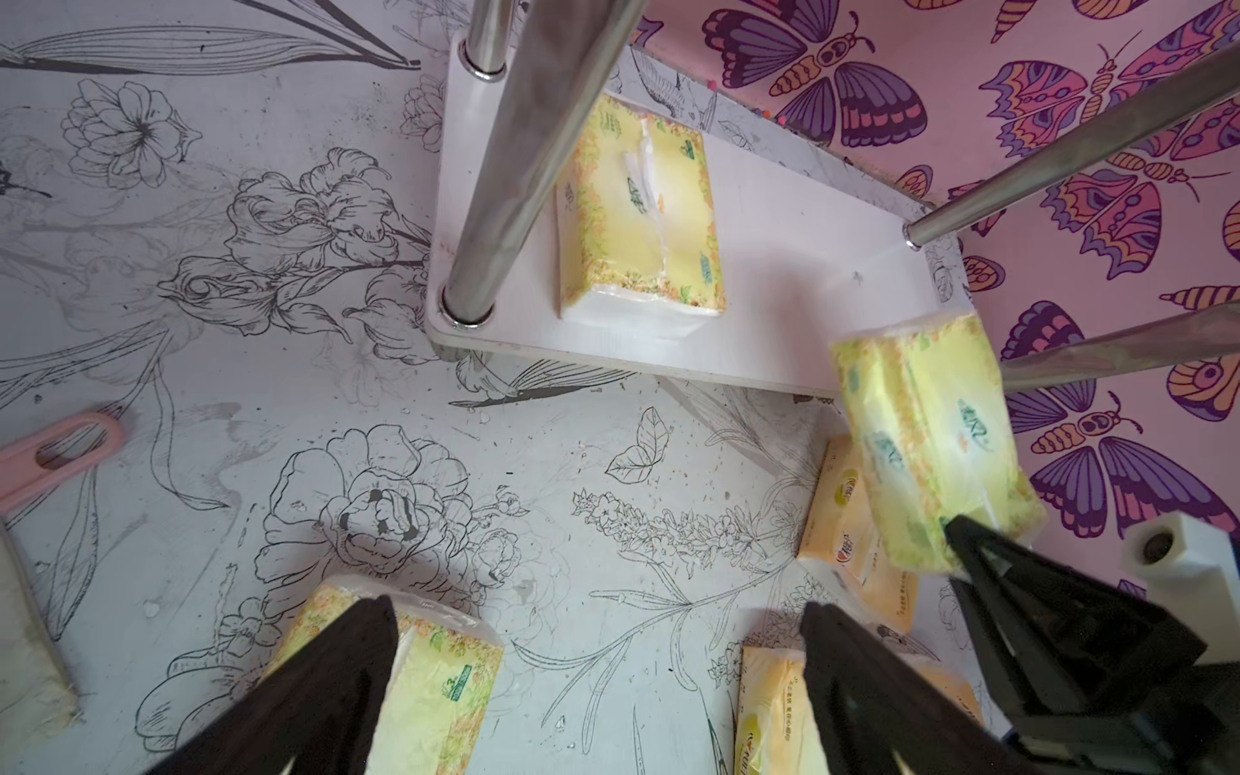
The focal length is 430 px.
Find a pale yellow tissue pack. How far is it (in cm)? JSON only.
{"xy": [919, 372], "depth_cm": 22.3}
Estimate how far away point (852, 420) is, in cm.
23.5
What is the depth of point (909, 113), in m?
0.542
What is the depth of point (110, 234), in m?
0.226
